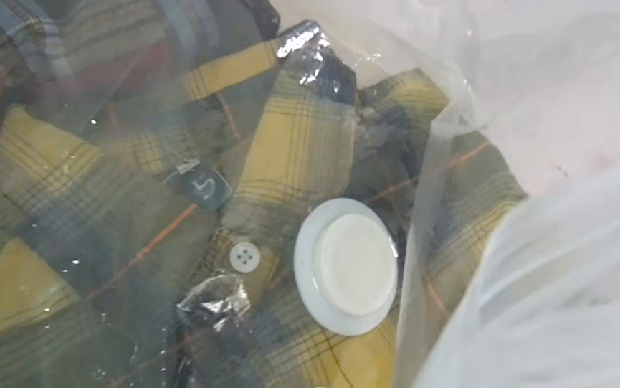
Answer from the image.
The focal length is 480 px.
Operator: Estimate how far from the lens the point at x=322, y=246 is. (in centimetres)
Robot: 17.1
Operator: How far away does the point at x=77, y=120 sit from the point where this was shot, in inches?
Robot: 8.3
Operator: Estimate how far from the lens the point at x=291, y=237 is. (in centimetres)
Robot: 19.4
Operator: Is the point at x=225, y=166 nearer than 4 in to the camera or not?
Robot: no
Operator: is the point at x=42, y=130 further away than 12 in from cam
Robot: no
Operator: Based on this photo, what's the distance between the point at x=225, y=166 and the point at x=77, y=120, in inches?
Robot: 2.2
